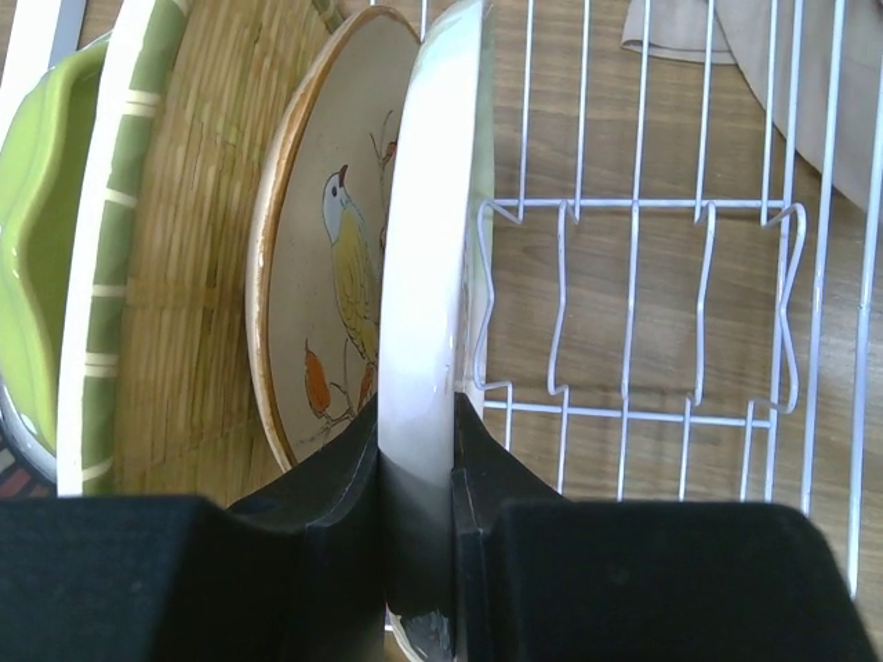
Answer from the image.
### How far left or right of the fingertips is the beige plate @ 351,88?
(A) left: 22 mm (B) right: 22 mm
A

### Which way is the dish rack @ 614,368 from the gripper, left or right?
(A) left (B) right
B

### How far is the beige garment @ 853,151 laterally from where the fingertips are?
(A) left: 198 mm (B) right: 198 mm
B

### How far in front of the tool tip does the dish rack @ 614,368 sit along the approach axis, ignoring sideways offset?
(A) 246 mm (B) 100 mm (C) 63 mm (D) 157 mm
B

